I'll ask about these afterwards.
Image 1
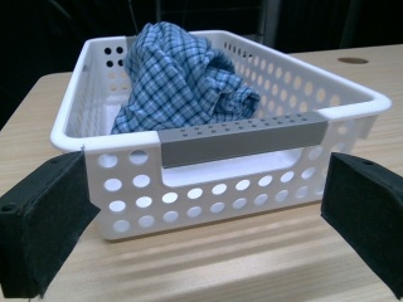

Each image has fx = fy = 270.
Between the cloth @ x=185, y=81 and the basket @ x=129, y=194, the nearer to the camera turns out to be the basket.
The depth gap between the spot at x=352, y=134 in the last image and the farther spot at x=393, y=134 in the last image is 11.3 cm.
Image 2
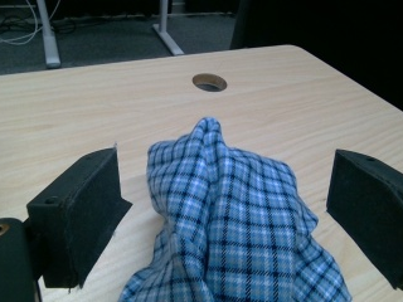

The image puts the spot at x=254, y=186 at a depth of 14.1 cm.
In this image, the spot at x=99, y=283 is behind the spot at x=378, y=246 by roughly 10.2 cm.
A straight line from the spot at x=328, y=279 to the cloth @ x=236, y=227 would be 9.0 cm long.
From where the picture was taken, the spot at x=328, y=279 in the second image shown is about 16.9 cm away.
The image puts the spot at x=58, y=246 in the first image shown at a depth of 7.3 cm.
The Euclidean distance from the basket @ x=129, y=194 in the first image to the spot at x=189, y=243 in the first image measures 4.8 cm.
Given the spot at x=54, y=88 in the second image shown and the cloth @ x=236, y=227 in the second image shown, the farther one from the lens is the spot at x=54, y=88 in the second image shown.
